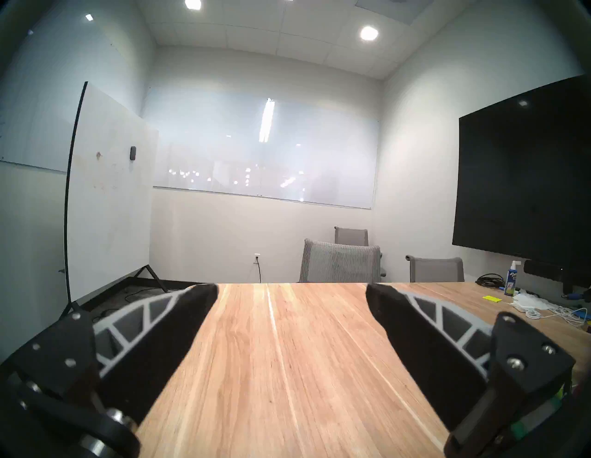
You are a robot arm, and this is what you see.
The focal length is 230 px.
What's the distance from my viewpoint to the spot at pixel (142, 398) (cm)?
About 5.5 cm.

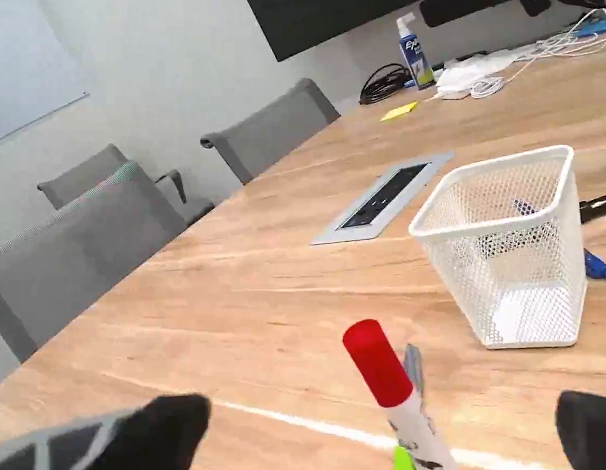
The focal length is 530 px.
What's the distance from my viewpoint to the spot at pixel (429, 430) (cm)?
About 21.7 cm.

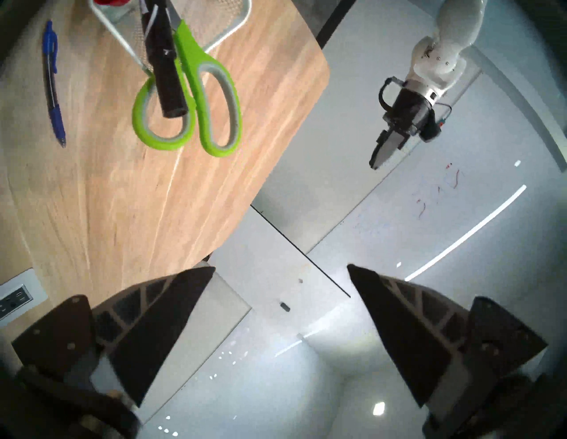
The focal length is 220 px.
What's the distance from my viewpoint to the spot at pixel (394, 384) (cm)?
About 212.2 cm.

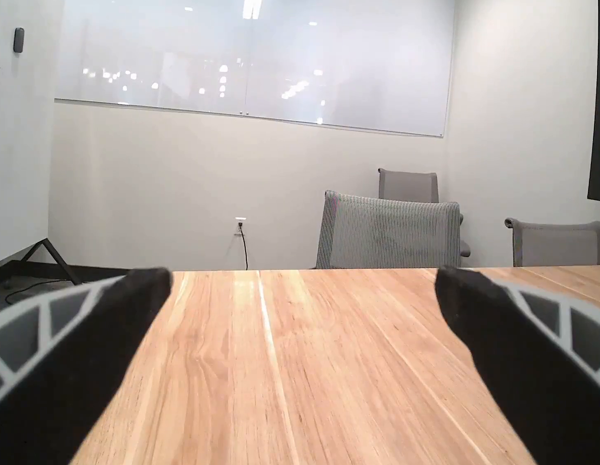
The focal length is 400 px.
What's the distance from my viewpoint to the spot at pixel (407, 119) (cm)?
About 278.5 cm.

